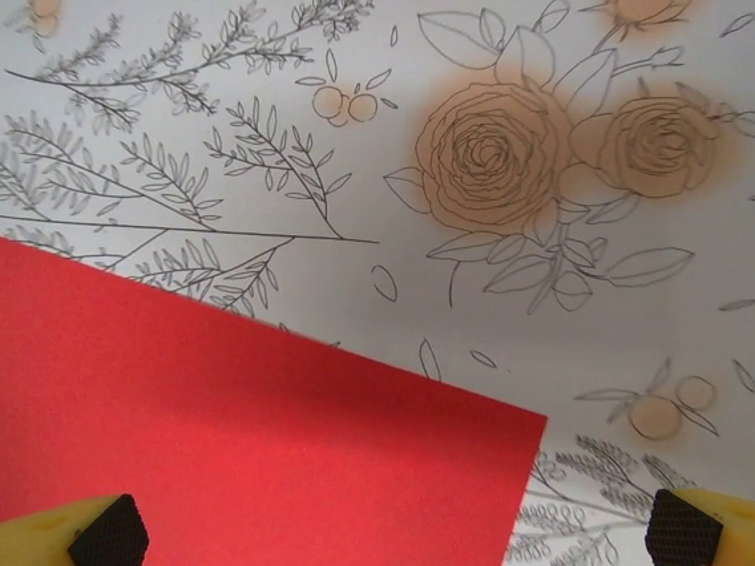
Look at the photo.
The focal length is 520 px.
Query: From the tips of the fingers, how far is it to the red paper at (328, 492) in metres? Digits only.
Result: 0.050
